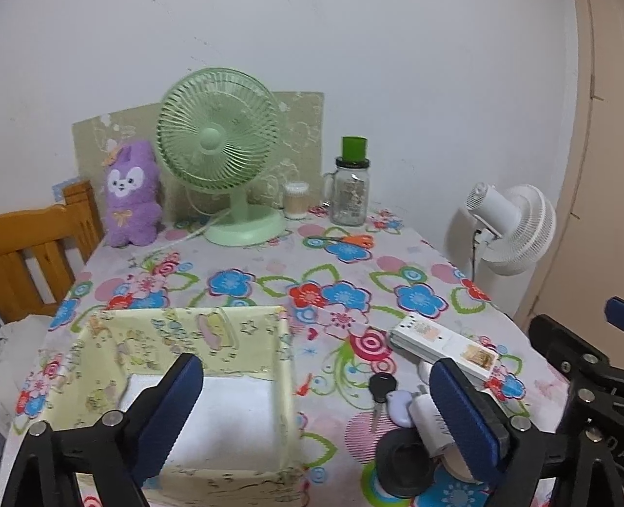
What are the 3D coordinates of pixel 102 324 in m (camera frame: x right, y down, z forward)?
(-0.207, 0.066, 0.236)

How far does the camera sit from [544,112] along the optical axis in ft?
2.500

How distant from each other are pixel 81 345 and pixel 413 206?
0.838m

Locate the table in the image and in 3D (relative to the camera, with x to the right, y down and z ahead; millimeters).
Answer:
(263,269), at (-81, 26, 489)

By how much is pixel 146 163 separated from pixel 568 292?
1521 mm

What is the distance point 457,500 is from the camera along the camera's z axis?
0.169m

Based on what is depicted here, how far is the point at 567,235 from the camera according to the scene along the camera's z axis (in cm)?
91.8

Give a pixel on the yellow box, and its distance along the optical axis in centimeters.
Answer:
[194, 342], 26.2 centimeters

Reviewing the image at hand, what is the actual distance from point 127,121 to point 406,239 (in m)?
0.661

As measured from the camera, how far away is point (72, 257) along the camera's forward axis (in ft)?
2.001

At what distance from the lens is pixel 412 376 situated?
30.1 cm

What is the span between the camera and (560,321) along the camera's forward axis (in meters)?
0.958

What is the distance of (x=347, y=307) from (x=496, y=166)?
2.615ft

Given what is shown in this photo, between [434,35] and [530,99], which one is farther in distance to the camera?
[530,99]

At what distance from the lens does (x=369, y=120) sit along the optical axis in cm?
67.9

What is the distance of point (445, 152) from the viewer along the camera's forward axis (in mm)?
770

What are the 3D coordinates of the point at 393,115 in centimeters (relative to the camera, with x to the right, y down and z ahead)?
(20.4, -35.3, 68.5)

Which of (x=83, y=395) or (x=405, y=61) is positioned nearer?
(x=83, y=395)

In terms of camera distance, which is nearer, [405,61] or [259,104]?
[259,104]
